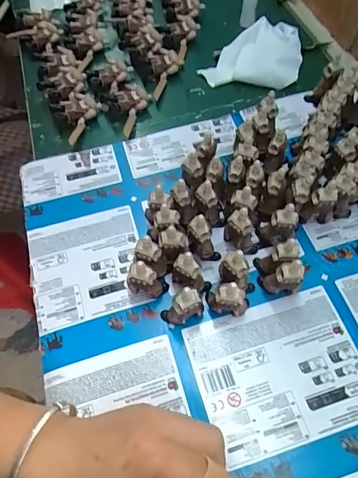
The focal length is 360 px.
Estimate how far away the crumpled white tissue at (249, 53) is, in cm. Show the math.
Opposite edges: (197, 70), (299, 70)
Actual span ≈ 13.4 cm
Span in the image = 299 − 197 = 102 px
Depth = focal length × actual span / span in the image = 360 × 13.4 / 102 = 47.3 cm
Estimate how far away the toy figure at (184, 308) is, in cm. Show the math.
Opposite edges: (197, 290), (169, 324)
Actual span ≈ 3.6 cm
Span in the image = √((197 − 169)² + (324 − 290)²) = 44 px
Depth = focal length × actual span / span in the image = 360 × 3.6 / 44 = 29.5 cm
